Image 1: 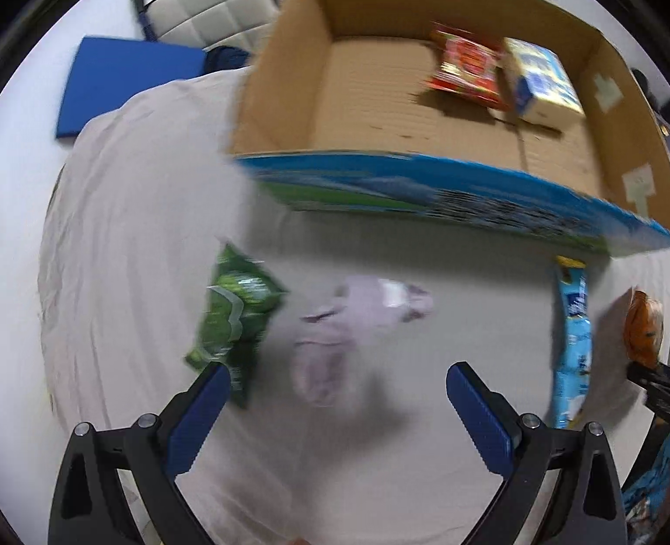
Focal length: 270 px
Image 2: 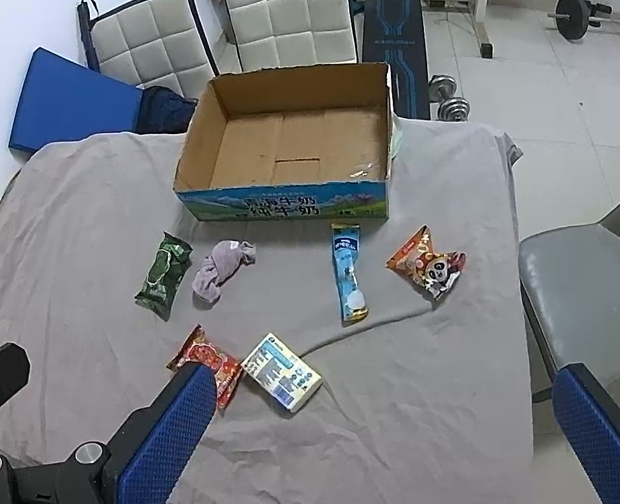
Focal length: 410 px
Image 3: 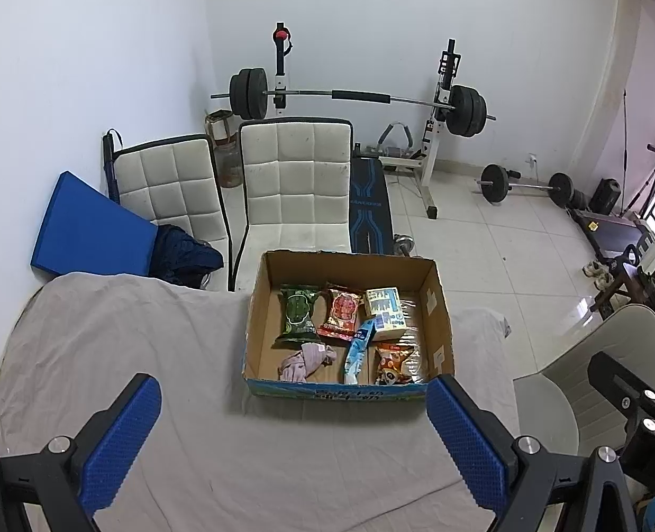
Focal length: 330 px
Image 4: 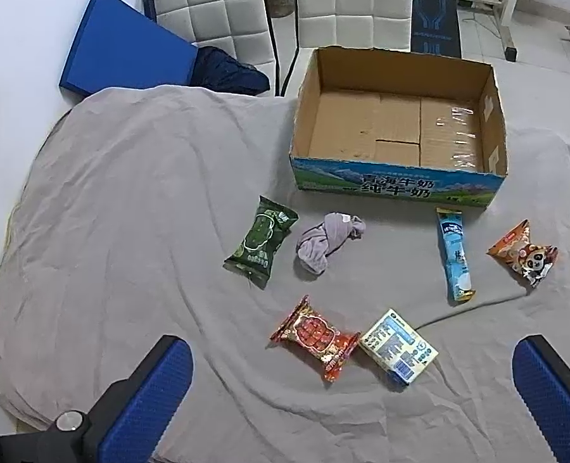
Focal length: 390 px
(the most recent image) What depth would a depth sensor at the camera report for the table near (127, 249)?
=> 63.5 cm
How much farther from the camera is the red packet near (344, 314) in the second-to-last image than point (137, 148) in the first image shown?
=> 32.6 cm
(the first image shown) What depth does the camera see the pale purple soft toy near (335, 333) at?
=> 19.4 cm
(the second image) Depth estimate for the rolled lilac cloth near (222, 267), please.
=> 60.4 cm
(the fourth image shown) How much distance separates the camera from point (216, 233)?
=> 62.6 cm
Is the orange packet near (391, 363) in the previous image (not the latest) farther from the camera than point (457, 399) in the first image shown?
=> Yes
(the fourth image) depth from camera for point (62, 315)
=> 59.6 cm
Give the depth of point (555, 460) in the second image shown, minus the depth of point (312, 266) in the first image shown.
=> 71.4 cm
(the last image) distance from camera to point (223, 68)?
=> 112.7 cm
